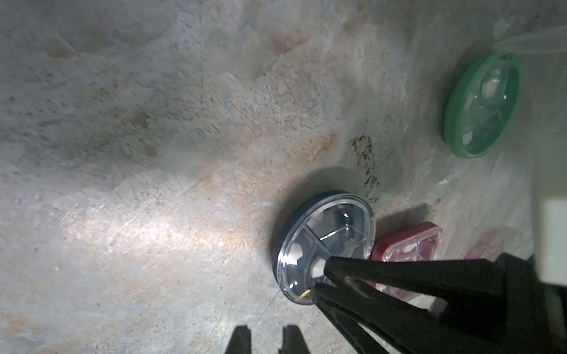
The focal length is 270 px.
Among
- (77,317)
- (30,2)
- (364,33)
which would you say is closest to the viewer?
(30,2)

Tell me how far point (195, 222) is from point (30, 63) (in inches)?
3.49

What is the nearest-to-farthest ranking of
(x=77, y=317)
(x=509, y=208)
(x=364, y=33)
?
(x=77, y=317) → (x=364, y=33) → (x=509, y=208)

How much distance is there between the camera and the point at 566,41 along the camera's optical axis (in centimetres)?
26.7

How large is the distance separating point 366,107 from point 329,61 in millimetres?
40

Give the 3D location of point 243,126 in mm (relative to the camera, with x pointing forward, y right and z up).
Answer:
(137, -21, 24)

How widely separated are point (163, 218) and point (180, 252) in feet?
0.073

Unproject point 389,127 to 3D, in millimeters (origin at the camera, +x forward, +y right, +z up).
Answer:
(191, 70, 31)

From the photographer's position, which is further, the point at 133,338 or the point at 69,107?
the point at 133,338

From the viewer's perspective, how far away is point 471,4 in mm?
191

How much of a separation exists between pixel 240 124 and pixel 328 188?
7.4cm

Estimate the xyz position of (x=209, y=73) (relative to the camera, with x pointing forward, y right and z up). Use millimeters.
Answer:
(121, -33, 43)

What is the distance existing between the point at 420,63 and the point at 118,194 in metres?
0.193

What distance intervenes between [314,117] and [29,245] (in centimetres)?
14.4

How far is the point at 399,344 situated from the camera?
0.397 feet

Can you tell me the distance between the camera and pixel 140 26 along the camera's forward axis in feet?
0.338

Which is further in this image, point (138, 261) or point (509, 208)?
point (509, 208)

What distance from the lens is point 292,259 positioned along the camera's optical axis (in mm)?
177

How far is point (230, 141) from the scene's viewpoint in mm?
136

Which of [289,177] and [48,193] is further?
[289,177]

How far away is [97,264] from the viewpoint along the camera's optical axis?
0.123m

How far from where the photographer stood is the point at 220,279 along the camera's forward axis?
6.37 inches

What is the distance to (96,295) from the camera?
12.7cm
